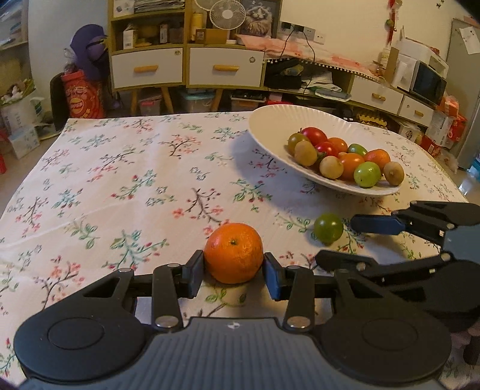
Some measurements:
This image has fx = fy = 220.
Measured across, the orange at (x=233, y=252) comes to 38 mm.
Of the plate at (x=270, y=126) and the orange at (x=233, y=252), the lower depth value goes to the orange.
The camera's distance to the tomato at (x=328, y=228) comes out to 178 mm.
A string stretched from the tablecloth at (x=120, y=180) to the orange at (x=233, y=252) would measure 164 mm.
